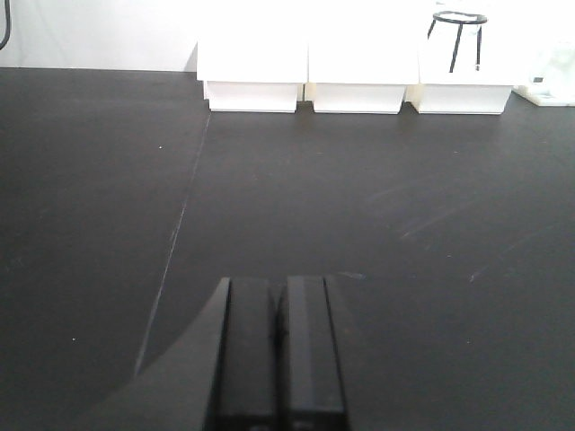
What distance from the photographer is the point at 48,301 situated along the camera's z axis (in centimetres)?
32.7

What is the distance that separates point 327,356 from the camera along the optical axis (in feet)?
0.270

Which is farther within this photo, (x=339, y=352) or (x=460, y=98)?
(x=460, y=98)

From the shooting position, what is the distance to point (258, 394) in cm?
7.7

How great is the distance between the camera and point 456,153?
1.841ft

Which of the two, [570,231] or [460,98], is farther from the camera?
[460,98]

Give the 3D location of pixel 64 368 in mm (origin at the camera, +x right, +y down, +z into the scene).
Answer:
(-131, 106, 278)

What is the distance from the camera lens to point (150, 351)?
0.954 feet

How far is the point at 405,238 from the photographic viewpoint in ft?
1.328

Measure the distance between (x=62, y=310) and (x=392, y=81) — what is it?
1.673 feet

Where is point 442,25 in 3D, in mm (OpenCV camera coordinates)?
(255, -264, 688)

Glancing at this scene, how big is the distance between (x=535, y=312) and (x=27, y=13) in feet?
2.866

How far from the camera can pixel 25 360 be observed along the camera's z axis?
283 millimetres

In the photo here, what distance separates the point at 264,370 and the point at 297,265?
0.947 ft

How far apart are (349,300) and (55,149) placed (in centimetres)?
40.3

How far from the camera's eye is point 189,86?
76.4 centimetres

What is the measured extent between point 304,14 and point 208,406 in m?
0.658

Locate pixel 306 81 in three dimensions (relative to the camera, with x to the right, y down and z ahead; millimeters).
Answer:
(43, -164, 630)

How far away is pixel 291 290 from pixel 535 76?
84.1 centimetres

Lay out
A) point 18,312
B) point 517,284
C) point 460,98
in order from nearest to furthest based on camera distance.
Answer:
point 18,312 → point 517,284 → point 460,98

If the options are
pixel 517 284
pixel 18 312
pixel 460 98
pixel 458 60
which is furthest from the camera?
pixel 458 60

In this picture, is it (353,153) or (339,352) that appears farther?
(353,153)

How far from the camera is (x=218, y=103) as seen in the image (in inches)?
26.09
